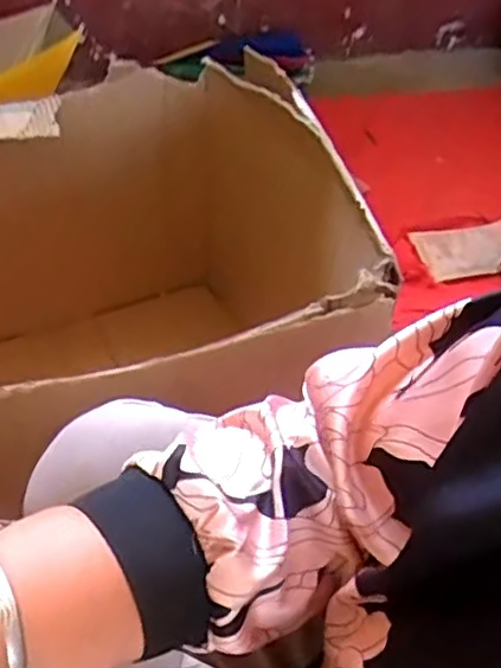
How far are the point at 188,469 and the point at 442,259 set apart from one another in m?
1.015

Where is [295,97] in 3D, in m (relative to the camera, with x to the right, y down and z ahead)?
(0.049, -0.256, 0.869)

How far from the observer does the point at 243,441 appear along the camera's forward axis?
0.343 m

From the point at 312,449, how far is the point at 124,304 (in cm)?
83.8

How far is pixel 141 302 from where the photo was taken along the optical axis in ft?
3.684

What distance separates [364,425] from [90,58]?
4.958 feet

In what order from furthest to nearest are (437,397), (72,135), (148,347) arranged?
(148,347)
(72,135)
(437,397)

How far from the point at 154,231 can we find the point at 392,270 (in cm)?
42.8

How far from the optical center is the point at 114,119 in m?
0.940

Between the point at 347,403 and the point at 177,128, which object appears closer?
the point at 347,403

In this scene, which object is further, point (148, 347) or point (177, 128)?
point (148, 347)

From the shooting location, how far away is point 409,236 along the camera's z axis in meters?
1.264

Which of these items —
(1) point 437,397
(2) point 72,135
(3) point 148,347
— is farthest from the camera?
(3) point 148,347

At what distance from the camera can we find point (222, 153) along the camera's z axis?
92.0cm

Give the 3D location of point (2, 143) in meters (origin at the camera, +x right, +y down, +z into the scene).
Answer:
(-0.295, -0.219, 0.909)

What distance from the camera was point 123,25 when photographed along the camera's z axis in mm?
1613

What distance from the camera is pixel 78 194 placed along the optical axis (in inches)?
39.38

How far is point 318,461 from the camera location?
324 millimetres

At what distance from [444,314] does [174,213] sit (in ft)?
2.340

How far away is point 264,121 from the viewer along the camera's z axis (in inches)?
34.98

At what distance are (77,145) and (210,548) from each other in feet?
2.475

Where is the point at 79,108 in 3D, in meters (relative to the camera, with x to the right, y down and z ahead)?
(-0.204, -0.262, 0.922)
